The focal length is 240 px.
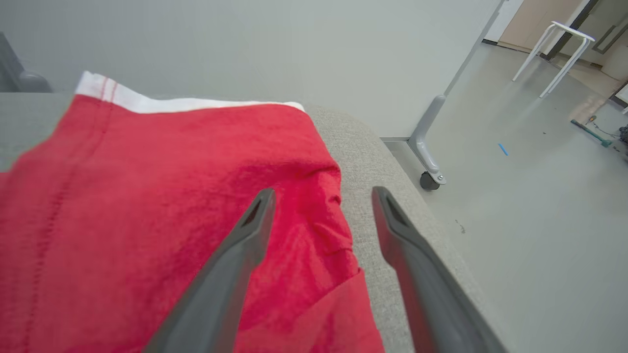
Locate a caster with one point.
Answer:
(429, 179)

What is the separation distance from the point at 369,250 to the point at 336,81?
49.4 cm

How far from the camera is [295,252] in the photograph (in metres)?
0.15

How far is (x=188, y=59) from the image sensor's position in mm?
456

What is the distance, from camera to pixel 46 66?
0.40 metres

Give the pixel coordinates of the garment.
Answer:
[146, 206]

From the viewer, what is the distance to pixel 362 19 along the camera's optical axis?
0.49 metres

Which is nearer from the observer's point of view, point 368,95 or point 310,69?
point 310,69

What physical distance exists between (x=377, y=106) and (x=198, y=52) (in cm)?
45.5

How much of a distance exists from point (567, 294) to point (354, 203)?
1.05 metres

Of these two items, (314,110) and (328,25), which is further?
(328,25)

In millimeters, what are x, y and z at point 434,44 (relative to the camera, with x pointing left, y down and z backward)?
(-292, -319, -579)

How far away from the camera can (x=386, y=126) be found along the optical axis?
2.445ft

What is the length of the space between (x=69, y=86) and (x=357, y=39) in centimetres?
57.2

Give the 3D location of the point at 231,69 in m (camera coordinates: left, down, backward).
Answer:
(0.169, -0.217, -0.490)

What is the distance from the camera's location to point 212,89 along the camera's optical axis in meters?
0.51

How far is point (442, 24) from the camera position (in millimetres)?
544

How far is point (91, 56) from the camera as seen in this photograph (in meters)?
0.41
